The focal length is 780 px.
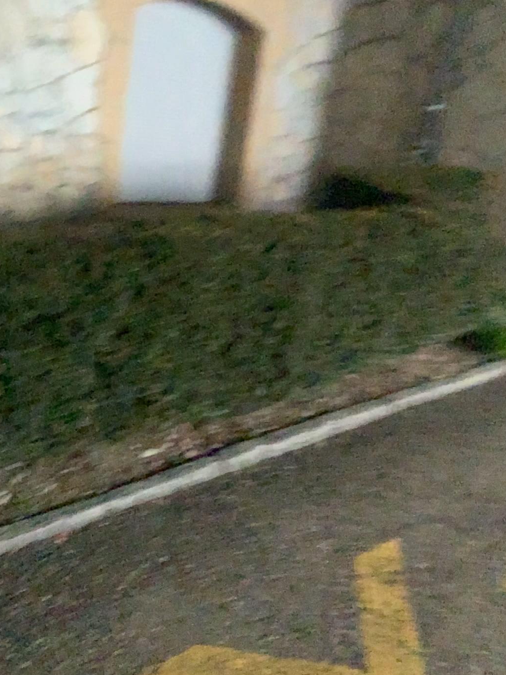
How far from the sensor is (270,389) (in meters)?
2.76

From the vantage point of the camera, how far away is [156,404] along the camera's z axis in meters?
2.43

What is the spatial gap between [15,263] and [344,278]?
1295 millimetres

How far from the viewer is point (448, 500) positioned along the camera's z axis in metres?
2.80

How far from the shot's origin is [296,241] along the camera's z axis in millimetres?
2713

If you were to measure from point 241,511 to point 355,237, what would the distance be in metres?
1.10

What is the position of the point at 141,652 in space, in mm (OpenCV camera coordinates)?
(-269, 755, 1915)

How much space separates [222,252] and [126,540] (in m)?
0.94

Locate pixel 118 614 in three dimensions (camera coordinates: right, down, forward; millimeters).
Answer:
(-340, 703, 2013)

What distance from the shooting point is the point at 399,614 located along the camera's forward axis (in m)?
2.20

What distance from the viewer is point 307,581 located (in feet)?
7.43

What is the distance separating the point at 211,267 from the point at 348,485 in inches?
36.3

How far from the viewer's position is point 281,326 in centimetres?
272

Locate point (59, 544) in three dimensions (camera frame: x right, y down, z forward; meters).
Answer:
(-0.54, 0.58, 2.21)

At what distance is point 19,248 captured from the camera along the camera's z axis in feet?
6.96

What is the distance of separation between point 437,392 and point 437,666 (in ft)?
5.65

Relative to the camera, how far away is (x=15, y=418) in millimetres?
2101
